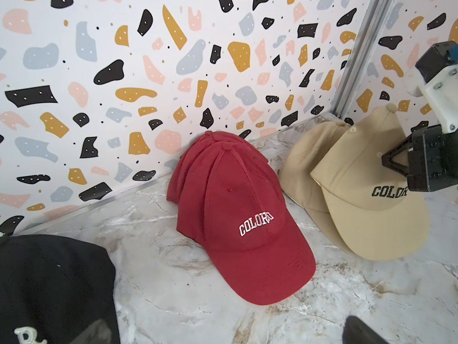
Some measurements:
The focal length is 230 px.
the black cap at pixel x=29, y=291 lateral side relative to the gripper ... Left
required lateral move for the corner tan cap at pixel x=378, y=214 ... Right
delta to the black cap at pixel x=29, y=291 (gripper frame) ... Left by 9.0 inches, down by 5.0 inches and forward by 5.3 inches
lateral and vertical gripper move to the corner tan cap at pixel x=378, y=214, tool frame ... Right by 10.2 inches and down by 4.4 inches
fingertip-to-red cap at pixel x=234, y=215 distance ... 10.3 inches
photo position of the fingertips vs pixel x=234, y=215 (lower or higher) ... Lower
